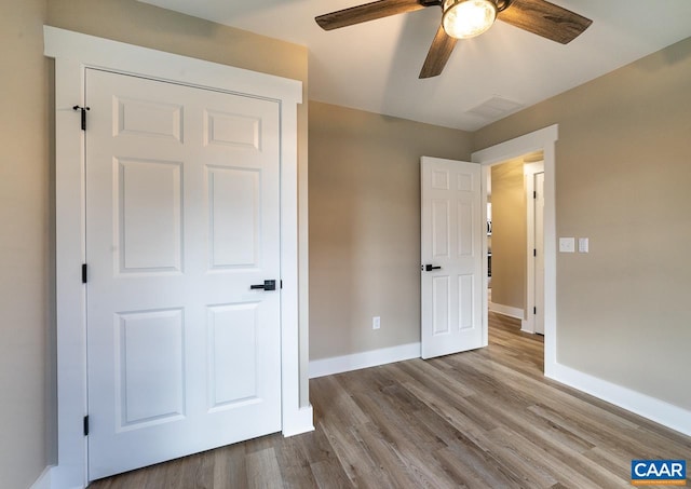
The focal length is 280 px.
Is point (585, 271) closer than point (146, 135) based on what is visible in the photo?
No

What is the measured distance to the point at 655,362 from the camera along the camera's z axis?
189 cm

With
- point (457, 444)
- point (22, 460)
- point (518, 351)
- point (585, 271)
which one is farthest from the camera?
point (518, 351)

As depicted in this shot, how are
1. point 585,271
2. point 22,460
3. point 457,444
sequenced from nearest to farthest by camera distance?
point 22,460 → point 457,444 → point 585,271

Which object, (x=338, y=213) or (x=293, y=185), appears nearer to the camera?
(x=293, y=185)

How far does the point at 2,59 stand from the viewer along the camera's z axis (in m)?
1.10

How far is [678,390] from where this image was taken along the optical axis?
5.85 ft

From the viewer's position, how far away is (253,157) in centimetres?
167

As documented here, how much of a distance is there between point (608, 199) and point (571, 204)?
244mm

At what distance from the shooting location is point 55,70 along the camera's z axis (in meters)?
1.32

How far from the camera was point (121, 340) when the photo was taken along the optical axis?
1429 mm

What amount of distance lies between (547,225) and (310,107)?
7.93ft

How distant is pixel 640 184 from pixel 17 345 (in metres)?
3.68

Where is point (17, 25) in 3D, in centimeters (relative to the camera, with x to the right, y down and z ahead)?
(-139, -93, 117)

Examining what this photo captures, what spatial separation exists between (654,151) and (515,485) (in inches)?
90.8

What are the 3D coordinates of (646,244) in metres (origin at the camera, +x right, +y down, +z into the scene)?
(2.11, 0.00, 1.94)

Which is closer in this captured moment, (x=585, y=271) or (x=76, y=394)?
(x=76, y=394)

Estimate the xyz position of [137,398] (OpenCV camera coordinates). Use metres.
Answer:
(-1.10, 0.81, 1.45)

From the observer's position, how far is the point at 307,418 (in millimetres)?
1782

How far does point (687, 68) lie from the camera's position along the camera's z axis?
1757 millimetres

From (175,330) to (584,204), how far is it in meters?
3.10

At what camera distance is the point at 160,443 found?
1.50 metres

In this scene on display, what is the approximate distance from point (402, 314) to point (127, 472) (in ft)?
7.56
